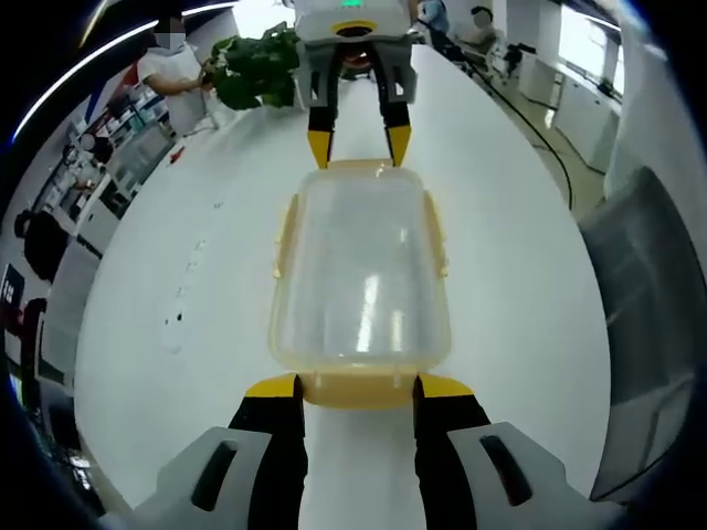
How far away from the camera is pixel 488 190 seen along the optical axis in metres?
0.285

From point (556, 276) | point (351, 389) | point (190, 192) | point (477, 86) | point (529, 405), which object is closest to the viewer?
point (351, 389)

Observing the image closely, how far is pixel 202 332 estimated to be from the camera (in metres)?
0.241

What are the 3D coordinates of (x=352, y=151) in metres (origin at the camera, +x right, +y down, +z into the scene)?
(-0.011, -0.193, 0.365)

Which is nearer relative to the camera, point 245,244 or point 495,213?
point 495,213

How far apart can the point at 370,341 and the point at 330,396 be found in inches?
3.12

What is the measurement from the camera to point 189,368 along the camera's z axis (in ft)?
0.718

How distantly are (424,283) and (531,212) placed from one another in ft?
0.705

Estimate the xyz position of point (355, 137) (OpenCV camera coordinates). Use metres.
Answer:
(-0.008, -0.237, 0.388)

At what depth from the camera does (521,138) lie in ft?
1.139

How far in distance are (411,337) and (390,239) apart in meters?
0.097

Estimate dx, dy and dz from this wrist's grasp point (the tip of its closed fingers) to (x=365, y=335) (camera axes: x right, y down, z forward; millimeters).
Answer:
(7, 6, 60)

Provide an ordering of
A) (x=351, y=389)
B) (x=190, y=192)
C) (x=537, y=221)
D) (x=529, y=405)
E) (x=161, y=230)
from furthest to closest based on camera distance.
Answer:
(x=190, y=192) → (x=161, y=230) → (x=537, y=221) → (x=529, y=405) → (x=351, y=389)

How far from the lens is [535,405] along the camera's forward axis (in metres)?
0.151

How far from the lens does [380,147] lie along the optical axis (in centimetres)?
36.1

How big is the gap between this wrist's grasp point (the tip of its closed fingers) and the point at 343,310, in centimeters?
7.4

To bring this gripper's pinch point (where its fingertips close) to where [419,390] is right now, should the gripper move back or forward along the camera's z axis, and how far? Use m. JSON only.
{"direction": "back", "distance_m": 0.034}

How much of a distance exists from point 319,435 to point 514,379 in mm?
193

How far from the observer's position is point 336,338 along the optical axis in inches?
7.24

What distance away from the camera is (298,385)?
9.9cm

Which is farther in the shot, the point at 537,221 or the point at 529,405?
the point at 537,221

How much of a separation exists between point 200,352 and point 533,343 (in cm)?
38.1

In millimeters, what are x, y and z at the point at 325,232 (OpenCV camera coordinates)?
(-34, -34, 234)

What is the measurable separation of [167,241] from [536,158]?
72.9 centimetres

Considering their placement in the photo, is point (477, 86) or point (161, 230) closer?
point (161, 230)

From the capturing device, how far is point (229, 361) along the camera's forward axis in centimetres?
22.0

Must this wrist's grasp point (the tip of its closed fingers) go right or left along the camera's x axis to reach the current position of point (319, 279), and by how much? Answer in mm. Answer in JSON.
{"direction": "left", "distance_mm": 34}
